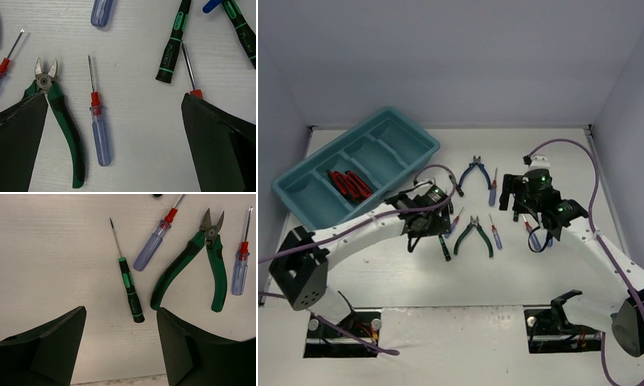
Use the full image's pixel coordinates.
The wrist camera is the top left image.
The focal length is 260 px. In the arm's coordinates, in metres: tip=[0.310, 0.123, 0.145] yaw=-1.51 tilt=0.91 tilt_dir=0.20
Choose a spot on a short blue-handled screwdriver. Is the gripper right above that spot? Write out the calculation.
Short blue-handled screwdriver: at (100, 136)
Going straight down, the gripper lands at: (136, 86)
Gap right in the image ≈ -0.040 m
Gap up in the image ≈ -0.055 m
Image right, in the arm's axes = (cos(yaw), sin(yaw)) = (cos(-1.51), sin(-1.51)) = (0.061, -0.998)
Image up, in the arm's axes = (-sin(yaw), cos(yaw)) = (0.998, 0.061)
Move = gap right × image right + gap up × image up = -0.040 × (0.061, -0.998) + (-0.055) × (0.998, 0.061) = (-0.057, 0.037) m
New position = tip + move = (0.310, 0.123) + (-0.057, 0.037) = (0.253, 0.160) m
Length of the move = √((-0.057)² + 0.037²) = 0.068 m
Lined up (within 0.02 m)? 0.068 ≥ 0.02, so no
